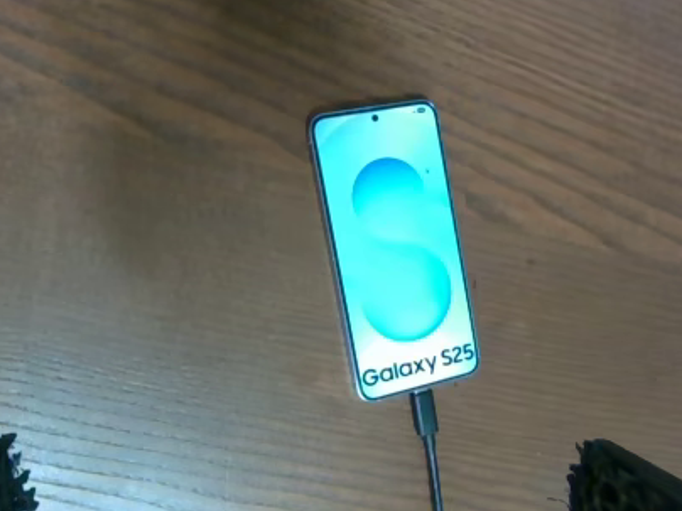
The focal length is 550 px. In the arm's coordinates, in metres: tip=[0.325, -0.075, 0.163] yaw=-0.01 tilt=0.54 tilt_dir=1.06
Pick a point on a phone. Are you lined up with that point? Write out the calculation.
Phone: pixel (377, 140)
Going straight down, the gripper lands at: (181, 356)
Gap right in the picture ≈ 0.095 m
Gap up in the picture ≈ 0.107 m
Picture right, in the arm's axes = (cos(yaw), sin(yaw)) = (cos(-0.01), sin(-0.01)) = (1.000, -0.010)
Picture up, in the arm's axes = (-sin(yaw), cos(yaw)) = (0.010, 1.000)
Move = gap right × picture right + gap up × picture up = 0.095 × (1.000, -0.010) + 0.107 × (0.010, 1.000) = (0.096, 0.106) m
Target = tip + move = (0.325, -0.075) + (0.096, 0.106) = (0.421, 0.031) m
Distance to move = √(0.096² + 0.106²) = 0.143 m
Lined up (within 0.02 m)? 0.143 ≥ 0.02, so no
